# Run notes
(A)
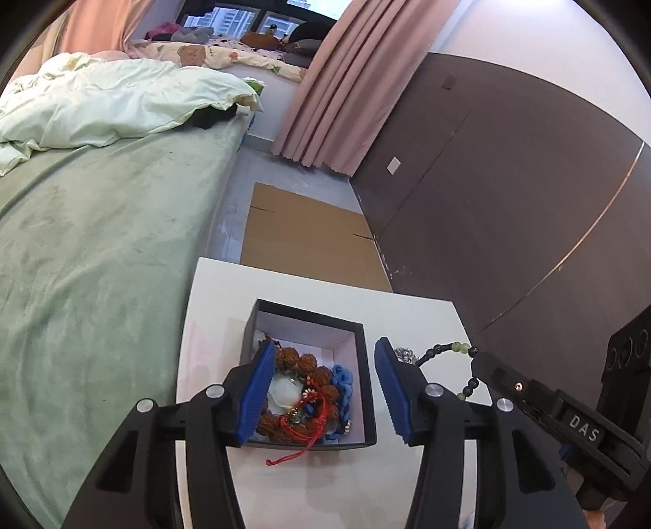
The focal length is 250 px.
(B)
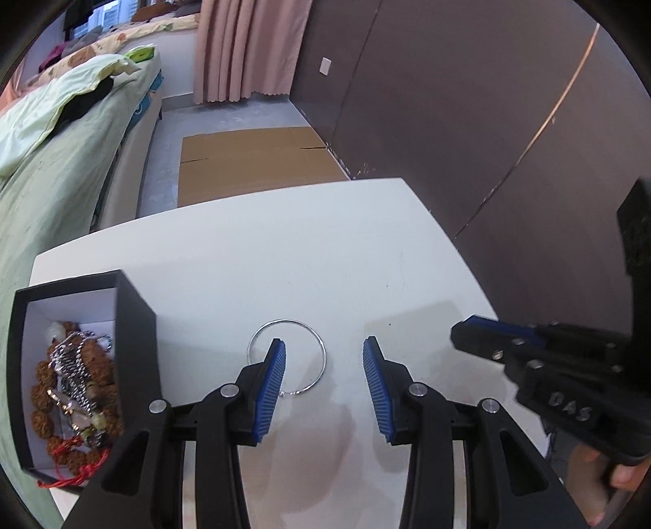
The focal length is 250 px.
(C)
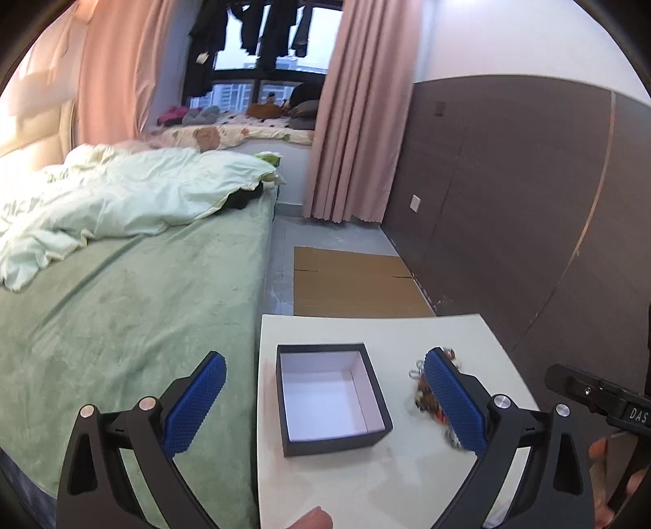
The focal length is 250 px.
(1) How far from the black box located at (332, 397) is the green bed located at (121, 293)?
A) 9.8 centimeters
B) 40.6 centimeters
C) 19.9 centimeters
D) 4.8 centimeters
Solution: B
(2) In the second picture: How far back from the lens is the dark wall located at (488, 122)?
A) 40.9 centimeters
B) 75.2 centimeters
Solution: A
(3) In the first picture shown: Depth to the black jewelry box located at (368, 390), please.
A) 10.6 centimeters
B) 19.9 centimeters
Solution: B
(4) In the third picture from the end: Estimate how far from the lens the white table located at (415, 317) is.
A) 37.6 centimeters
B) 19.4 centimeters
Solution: A
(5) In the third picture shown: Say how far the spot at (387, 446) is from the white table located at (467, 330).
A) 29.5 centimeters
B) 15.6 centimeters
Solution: A
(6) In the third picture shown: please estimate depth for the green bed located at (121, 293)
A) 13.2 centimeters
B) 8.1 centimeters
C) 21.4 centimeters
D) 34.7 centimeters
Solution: D
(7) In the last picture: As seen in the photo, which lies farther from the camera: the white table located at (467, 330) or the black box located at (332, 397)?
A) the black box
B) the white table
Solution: B
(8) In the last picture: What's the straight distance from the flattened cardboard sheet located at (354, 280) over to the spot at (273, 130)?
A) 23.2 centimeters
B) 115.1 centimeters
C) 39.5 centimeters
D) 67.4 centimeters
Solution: B
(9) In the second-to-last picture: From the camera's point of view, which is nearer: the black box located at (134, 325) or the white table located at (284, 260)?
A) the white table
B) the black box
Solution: B
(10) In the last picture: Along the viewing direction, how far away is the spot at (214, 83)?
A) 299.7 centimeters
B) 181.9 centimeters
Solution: B
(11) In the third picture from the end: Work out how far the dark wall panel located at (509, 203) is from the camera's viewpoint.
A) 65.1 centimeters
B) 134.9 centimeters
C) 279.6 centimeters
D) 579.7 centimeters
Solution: A
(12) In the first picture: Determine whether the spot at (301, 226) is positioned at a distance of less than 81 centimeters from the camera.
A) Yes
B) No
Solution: B
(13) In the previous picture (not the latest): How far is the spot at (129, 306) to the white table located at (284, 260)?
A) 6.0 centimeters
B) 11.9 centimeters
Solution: B
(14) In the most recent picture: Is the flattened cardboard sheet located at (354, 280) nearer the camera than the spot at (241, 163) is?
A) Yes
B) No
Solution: B
